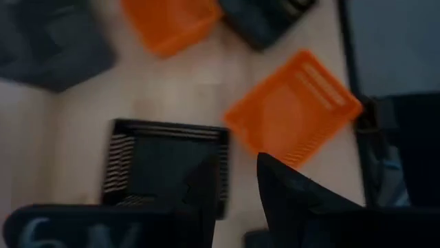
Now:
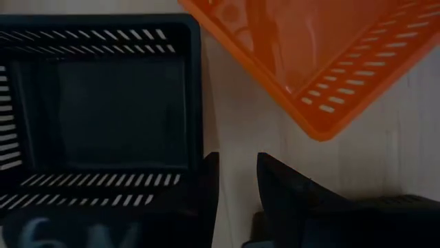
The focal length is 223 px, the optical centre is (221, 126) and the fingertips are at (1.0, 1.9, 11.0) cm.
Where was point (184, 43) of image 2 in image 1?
[223, 137]
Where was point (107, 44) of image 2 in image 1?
[185, 133]
